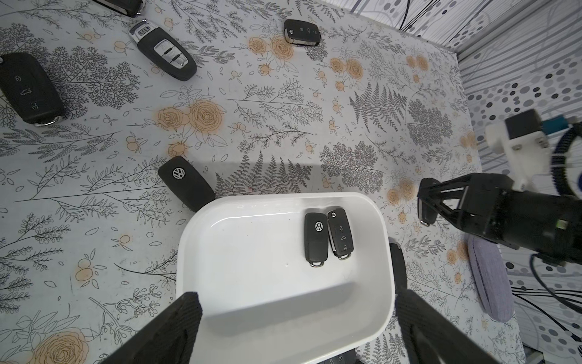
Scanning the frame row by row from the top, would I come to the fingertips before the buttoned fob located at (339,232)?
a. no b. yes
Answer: a.
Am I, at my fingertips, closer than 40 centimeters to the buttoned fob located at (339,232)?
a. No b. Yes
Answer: b.
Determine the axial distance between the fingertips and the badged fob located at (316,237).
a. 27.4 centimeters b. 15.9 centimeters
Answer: b.
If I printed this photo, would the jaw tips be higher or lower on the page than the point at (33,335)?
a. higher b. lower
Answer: a.
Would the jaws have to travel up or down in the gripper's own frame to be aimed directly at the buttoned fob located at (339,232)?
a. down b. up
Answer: a.
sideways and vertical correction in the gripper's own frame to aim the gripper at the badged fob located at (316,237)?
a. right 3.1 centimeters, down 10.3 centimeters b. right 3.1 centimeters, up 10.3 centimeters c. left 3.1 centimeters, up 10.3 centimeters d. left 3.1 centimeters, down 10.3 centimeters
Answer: a.
